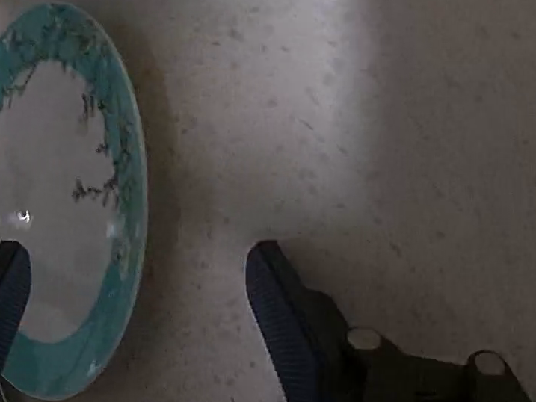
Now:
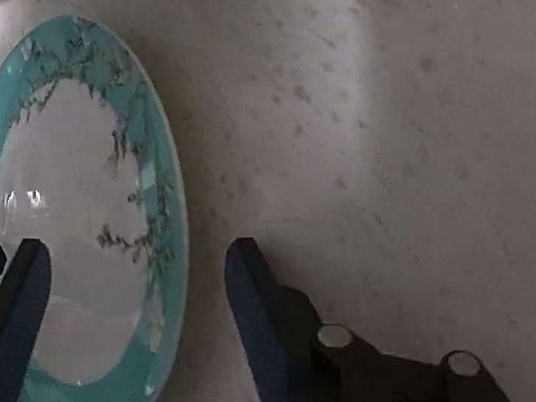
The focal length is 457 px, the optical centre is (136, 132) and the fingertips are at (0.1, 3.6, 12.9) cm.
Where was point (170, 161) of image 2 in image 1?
[130, 110]
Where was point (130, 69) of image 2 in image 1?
[95, 37]
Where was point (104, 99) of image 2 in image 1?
[74, 70]
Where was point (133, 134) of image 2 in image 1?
[99, 93]
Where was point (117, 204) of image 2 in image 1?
[88, 157]
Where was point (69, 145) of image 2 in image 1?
[46, 118]
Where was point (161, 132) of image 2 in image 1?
[123, 86]
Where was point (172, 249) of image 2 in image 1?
[134, 180]
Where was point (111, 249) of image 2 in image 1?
[84, 200]
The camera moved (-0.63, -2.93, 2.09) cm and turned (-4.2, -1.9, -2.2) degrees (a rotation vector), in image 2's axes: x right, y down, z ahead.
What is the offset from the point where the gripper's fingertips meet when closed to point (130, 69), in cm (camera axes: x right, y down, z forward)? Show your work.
Same point in image 1: (95, 37)
Lens distortion: small
Without the rotation = (95, 37) rotated by (4.2, 1.9, 2.2) degrees = (114, 0)
Disparity in y = 0 − 69 = -69 px
Pixels from centre = 0 − 132 = -132 px
Depth = (focal length × move down − pixels from centre × move ahead) / disparity = (457 × (-2.93) − (-132) × 2.09) / (-69) = (-1339.01 − (-275.88)) / (-69) = -1063.13 / (-69) = 15.4 cm
Right of the camera = (x − centre x) × depth / focal length = (130 − 136) × 15.4 / 457 = -0.2 cm
Down from the camera = (y − centre y) × depth / focal length = (69 − 132) × 15.4 / 457 = -2.1 cm
From the fingertips = (right, down, depth) − fingertips = (-0.2, -2.1, 15.4) − (0.1, 3.6, 12.9) = (-0.3, -5.7, 2.5) cm
If I closed now, would that point be between the fingertips? no
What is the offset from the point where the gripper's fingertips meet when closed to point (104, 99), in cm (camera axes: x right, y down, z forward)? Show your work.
Same point in image 1: (74, 70)
Lens distortion: small
Without the rotation = (74, 70) rotated by (4.2, 1.9, 2.2) degrees = (92, 34)
Disparity in y = 34 − 99 = -65 px
Pixels from centre = 34 − 132 = -98 px
Depth = (focal length × move down − pixels from centre × move ahead) / disparity = (457 × (-2.93) − (-98) × 2.09) / (-65) = (-1339.01 − (-204.82)) / (-65) = -1134.19 / (-65) = 17.4 cm
Right of the camera = (x − centre x) × depth / focal length = (104 − 136) × 17.4 / 457 = -1.2 cm
Down from the camera = (y − centre y) × depth / focal length = (99 − 132) × 17.4 / 457 = -1.3 cm
From the fingertips = (right, down, depth) − fingertips = (-1.2, -1.3, 17.4) − (0.1, 3.6, 12.9) = (-1.3, -4.9, 4.5) cm
If I closed now, would that point be between the fingertips? no
